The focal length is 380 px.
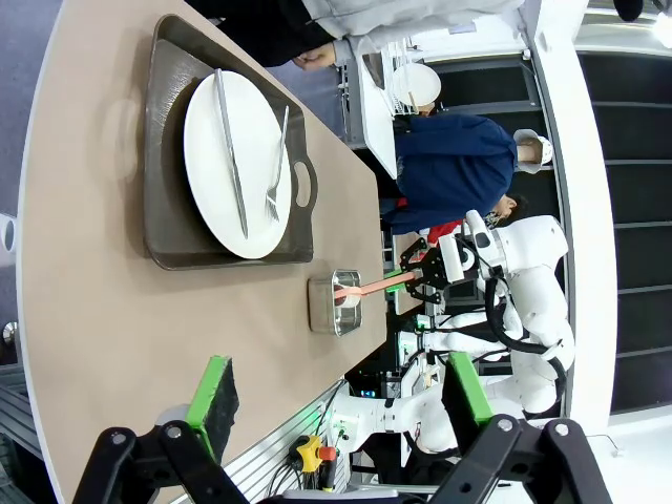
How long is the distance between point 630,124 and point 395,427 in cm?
433.9

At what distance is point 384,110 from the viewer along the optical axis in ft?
5.518

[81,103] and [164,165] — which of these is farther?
[164,165]

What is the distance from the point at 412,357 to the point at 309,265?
1.710 metres

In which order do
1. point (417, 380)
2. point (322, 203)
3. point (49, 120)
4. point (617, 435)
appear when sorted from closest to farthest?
point (49, 120) → point (322, 203) → point (417, 380) → point (617, 435)

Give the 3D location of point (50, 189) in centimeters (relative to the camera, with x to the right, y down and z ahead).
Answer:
(-22.8, -5.5, 24.4)

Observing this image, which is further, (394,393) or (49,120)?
(394,393)

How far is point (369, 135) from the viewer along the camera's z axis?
52.67 inches

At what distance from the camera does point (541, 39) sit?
3.556 meters

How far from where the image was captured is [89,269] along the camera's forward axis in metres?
0.282

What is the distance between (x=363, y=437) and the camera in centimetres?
112.3

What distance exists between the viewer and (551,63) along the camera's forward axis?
3.531m

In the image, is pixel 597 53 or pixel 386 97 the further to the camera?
pixel 597 53

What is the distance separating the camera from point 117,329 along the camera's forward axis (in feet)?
1.000

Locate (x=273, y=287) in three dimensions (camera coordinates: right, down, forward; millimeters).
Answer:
(-95, 46, 588)

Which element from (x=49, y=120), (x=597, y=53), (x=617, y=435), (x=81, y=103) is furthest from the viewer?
(x=597, y=53)

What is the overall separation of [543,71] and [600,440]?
413.7cm

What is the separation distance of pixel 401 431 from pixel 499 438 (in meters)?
1.125

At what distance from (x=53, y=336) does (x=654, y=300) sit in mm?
4783

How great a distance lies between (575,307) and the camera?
346.8 centimetres

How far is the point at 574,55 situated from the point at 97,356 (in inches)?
197.43

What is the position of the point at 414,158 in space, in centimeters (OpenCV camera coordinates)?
(44.5, -55.8, 205.5)

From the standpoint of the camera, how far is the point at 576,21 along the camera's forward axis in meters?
2.976
